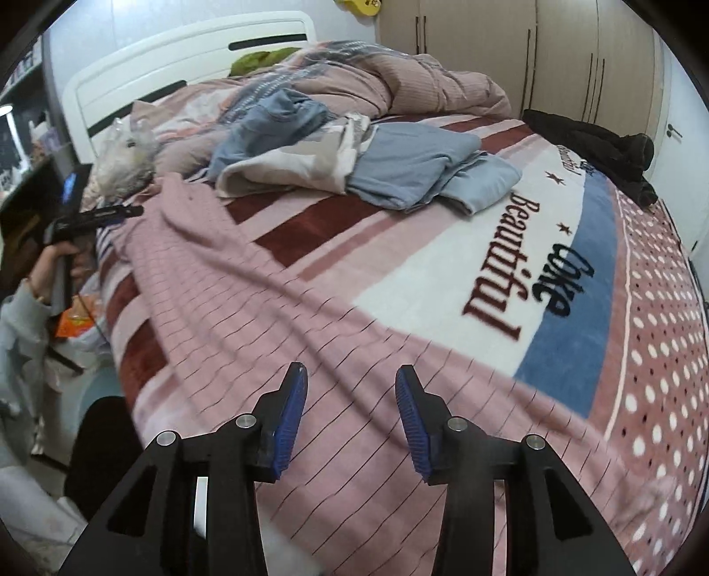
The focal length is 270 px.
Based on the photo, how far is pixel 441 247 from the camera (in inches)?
10.69

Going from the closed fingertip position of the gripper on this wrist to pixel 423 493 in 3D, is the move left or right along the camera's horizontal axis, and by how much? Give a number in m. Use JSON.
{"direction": "right", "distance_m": 0.038}

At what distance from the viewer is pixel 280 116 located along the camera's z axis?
1.053 ft

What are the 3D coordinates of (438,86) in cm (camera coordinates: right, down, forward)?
(28.4, -68.2, 62.9)

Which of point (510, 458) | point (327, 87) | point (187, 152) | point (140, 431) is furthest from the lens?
point (327, 87)

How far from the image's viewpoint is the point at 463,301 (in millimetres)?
224

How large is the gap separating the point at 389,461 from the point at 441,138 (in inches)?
15.79

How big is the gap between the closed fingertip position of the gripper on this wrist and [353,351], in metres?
0.034

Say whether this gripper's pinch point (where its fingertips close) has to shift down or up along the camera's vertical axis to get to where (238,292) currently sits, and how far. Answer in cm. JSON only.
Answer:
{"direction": "up", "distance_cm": 4.4}

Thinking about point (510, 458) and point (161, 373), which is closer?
point (510, 458)

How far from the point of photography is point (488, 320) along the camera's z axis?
0.686 ft

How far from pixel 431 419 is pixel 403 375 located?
0.032m

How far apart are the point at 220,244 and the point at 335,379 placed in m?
0.217

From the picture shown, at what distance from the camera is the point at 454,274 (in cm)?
24.7

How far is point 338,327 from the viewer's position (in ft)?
0.589

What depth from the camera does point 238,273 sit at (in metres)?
0.232

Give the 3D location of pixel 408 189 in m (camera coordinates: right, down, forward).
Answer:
(0.071, -0.132, 0.298)

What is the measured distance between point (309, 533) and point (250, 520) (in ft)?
0.294

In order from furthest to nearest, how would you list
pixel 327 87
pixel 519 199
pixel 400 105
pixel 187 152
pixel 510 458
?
pixel 400 105, pixel 327 87, pixel 187 152, pixel 519 199, pixel 510 458

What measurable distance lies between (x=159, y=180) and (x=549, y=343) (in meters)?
0.682

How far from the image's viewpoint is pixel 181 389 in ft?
0.625

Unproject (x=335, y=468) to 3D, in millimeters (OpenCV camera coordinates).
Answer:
(-7, 89, 125)

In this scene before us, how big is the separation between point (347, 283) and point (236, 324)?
0.103 meters

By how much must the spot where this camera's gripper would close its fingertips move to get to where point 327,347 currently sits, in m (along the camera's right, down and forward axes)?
(-0.014, -0.008, 0.038)

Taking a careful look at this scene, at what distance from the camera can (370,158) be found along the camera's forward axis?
0.368m
